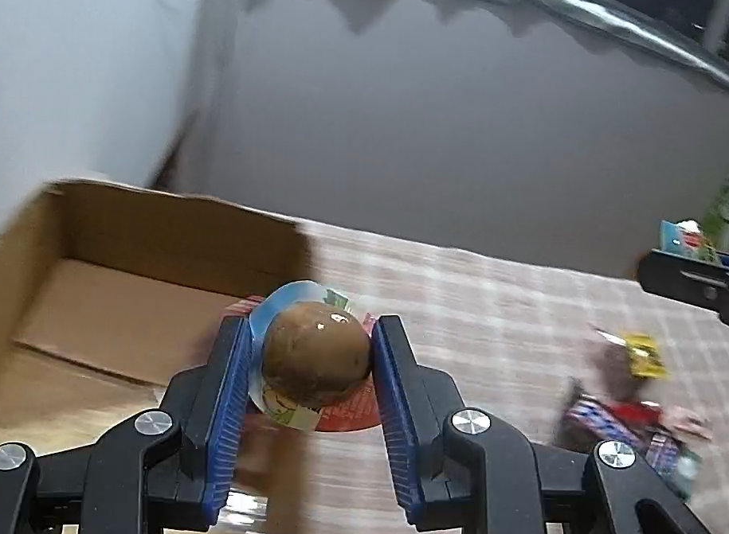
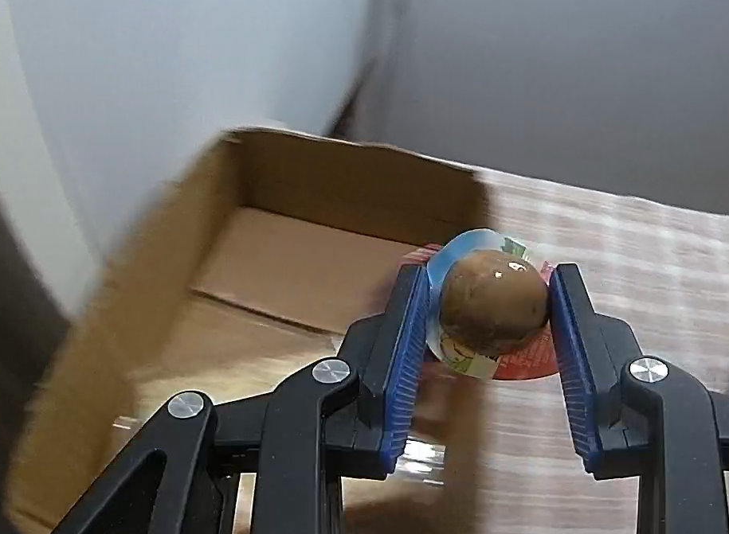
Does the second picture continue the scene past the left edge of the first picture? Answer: yes
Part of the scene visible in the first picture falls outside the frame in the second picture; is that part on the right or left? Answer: right
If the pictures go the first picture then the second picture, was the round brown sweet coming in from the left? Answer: yes
